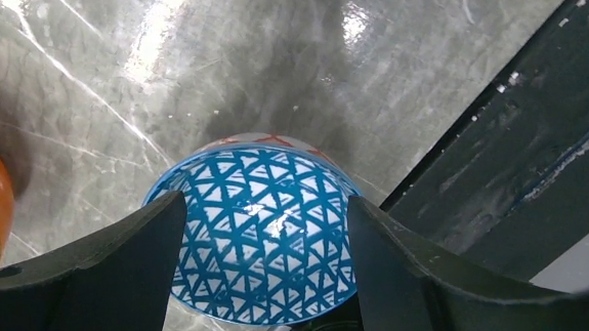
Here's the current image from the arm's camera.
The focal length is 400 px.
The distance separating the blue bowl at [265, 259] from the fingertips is 111 millimeters.
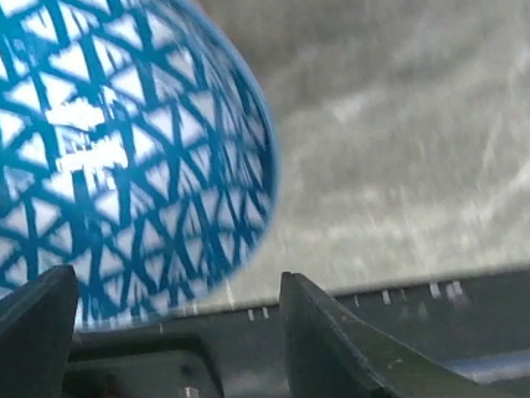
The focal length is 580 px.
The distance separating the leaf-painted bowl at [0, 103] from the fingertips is 77 millimeters.
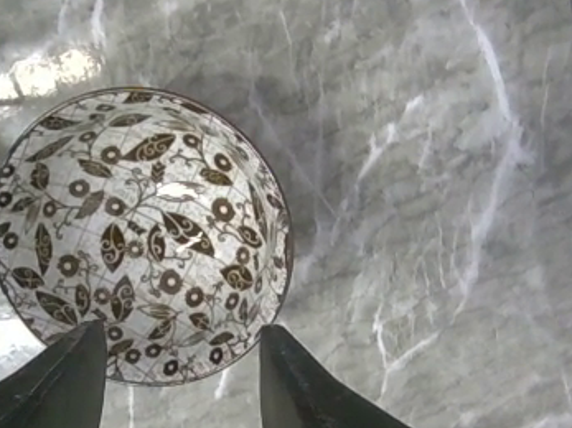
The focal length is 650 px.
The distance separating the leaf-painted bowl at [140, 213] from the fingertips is 148 millimeters.
